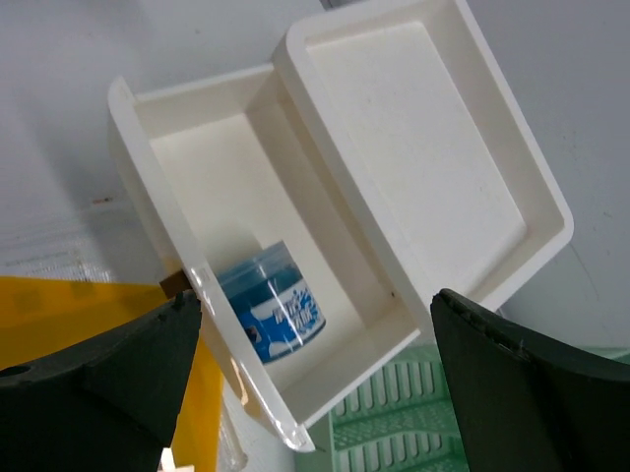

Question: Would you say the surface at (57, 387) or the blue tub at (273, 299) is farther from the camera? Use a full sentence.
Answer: When the surface at (57, 387) and the blue tub at (273, 299) are compared by camera distance, the farther is the blue tub at (273, 299).

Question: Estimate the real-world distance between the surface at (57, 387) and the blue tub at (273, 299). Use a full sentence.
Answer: The surface at (57, 387) and the blue tub at (273, 299) are 191 mm apart.

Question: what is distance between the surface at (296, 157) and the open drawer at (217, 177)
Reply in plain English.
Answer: Straight-line distance, the surface at (296, 157) to the open drawer at (217, 177): 74 mm.

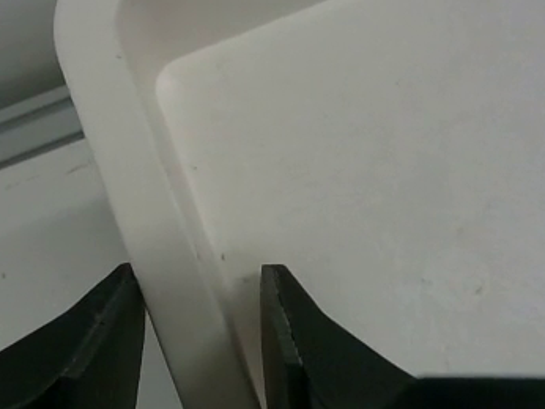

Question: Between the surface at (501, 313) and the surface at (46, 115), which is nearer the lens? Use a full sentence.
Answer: For the surface at (46, 115) versus the surface at (501, 313), closer to the camera is the surface at (501, 313).

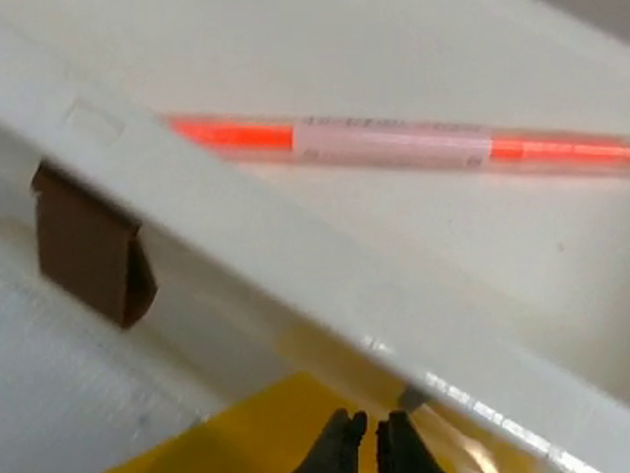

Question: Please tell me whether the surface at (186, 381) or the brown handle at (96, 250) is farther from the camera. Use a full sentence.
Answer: Given the surface at (186, 381) and the brown handle at (96, 250), the farther one from the lens is the surface at (186, 381).

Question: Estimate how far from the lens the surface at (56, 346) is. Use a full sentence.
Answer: Along the camera's viewing axis, the surface at (56, 346) is 242 mm out.

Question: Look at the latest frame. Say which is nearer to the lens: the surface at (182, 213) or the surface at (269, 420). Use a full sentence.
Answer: Between the surface at (182, 213) and the surface at (269, 420), the one closer to the camera is the surface at (182, 213).

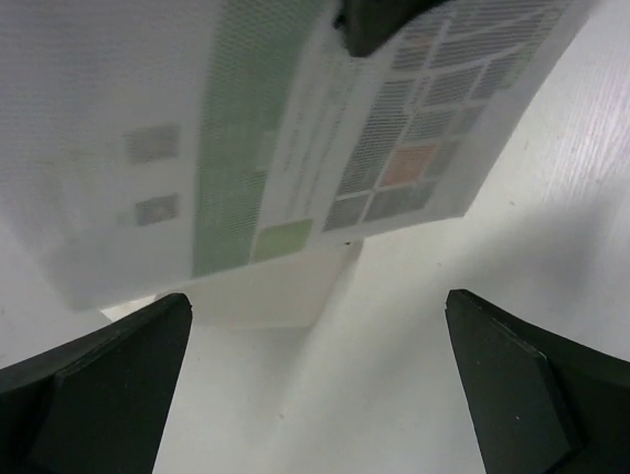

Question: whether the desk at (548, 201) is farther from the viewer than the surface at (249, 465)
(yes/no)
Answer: No

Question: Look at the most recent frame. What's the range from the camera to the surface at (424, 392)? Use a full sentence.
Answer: Relative to the camera, the surface at (424, 392) sits at a depth of 448 mm.

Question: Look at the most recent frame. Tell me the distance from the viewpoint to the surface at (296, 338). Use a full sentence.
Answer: The z-distance from the camera to the surface at (296, 338) is 538 mm.

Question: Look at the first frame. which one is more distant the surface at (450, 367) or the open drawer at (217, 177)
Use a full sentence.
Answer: Given the surface at (450, 367) and the open drawer at (217, 177), the farther one from the lens is the open drawer at (217, 177).

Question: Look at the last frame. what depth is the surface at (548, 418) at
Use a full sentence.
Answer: The distance between the camera and the surface at (548, 418) comes out to 75 mm.

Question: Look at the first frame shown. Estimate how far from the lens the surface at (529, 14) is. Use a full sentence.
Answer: The camera is separated from the surface at (529, 14) by 500 mm.

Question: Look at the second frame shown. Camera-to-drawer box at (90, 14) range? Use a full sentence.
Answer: The photo places the drawer box at (90, 14) at a depth of 136 mm.

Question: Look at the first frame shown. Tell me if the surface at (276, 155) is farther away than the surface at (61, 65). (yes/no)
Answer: No

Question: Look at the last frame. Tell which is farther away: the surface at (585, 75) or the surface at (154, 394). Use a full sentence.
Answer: In terms of distance to the camera, between the surface at (585, 75) and the surface at (154, 394) the larger belongs to the surface at (585, 75).

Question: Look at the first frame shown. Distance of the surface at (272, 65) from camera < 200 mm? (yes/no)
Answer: No

